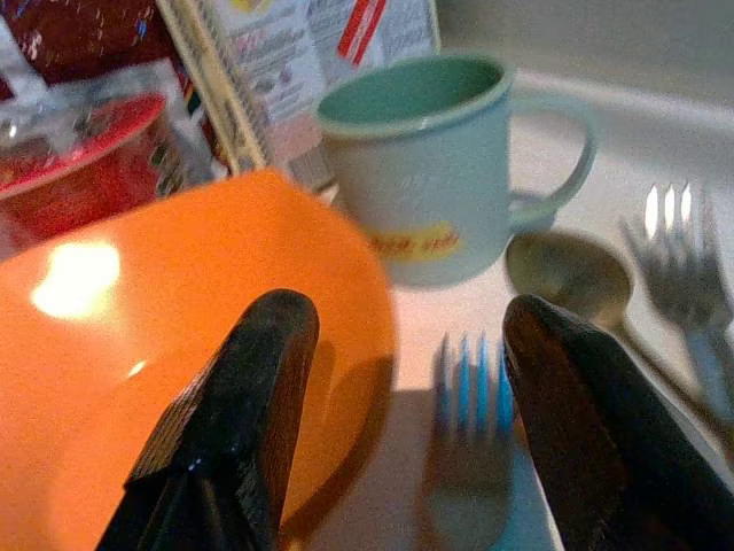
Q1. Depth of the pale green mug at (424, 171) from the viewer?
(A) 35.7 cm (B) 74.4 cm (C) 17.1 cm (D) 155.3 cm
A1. C

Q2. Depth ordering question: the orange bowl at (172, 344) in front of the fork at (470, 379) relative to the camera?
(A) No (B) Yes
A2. A

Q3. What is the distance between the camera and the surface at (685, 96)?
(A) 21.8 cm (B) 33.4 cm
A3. A

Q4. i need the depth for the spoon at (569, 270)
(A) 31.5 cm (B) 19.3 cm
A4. B

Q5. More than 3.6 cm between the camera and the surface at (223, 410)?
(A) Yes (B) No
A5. A

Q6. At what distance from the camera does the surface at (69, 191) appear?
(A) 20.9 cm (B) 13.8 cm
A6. A

